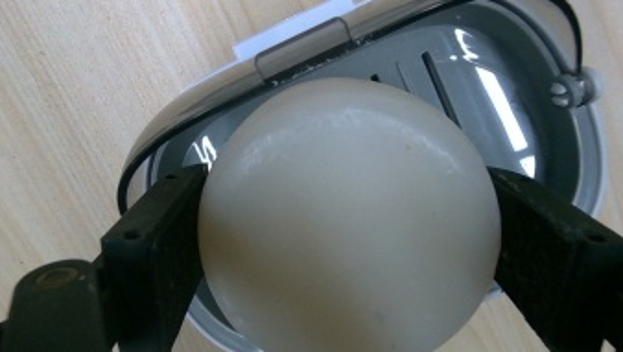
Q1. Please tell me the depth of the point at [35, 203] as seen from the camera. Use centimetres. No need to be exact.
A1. 16 cm

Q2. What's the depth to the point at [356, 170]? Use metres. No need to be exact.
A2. 0.08 m

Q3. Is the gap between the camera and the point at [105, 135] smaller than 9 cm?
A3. no

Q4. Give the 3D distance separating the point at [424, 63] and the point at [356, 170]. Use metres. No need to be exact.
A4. 0.08 m

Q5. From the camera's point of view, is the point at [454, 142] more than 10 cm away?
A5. no

